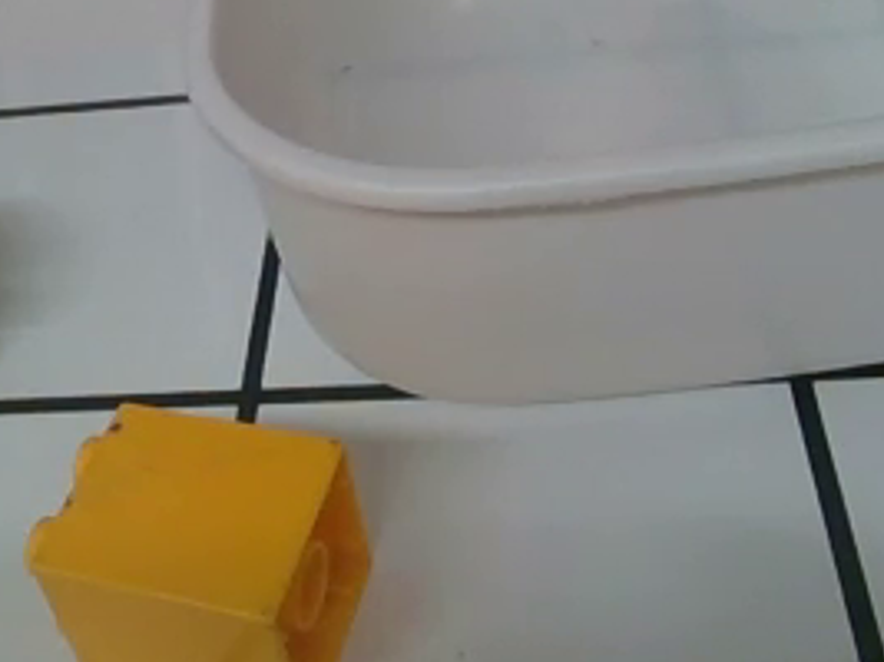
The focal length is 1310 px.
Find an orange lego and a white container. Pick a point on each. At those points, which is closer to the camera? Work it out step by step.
Orange lego: pixel (200, 567), depth: about 18.3 cm
White container: pixel (680, 18), depth: about 32.3 cm
Depths: 18.3 < 32.3
Closer: orange lego
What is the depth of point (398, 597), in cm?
21.0
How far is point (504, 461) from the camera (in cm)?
22.7
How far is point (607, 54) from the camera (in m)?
0.317
